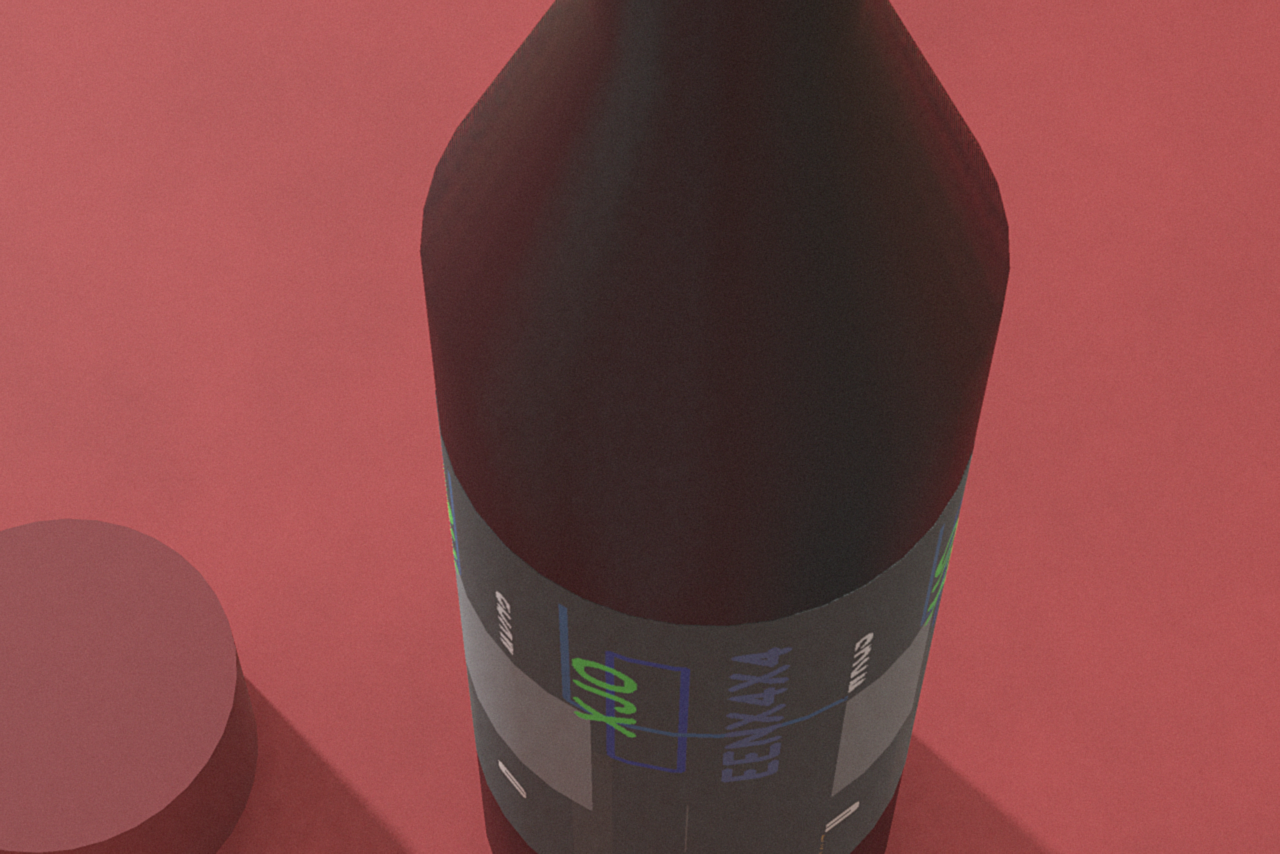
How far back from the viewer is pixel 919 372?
1.147ft

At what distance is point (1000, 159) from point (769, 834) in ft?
0.66

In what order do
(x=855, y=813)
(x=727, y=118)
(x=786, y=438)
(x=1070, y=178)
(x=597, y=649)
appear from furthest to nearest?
(x=1070, y=178)
(x=855, y=813)
(x=597, y=649)
(x=786, y=438)
(x=727, y=118)

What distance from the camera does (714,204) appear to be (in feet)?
1.06

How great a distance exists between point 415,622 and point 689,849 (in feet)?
0.37

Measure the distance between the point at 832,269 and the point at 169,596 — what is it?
0.701 ft

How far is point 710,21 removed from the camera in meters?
0.30

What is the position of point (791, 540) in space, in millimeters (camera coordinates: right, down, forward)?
(19, 14, 362)

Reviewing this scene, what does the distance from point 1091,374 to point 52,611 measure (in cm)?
21.0

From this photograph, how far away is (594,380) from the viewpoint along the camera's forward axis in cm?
34.3

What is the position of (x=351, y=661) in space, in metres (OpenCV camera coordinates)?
(-0.055, 0.044, 0.543)

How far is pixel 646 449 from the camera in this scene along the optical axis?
0.35 metres

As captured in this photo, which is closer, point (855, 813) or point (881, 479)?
point (881, 479)

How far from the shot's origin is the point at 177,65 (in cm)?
61.2

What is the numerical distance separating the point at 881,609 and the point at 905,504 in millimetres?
29

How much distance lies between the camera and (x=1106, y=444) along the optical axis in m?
0.57

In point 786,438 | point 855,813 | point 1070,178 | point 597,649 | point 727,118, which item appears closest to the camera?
point 727,118

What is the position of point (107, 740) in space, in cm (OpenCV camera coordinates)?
(-9.3, 5.5, 49.8)

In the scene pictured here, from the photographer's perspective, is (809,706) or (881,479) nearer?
(881,479)

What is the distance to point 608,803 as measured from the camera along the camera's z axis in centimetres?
44.2

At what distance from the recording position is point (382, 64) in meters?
0.61

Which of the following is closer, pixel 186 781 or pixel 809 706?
pixel 809 706

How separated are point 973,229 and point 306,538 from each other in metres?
0.23
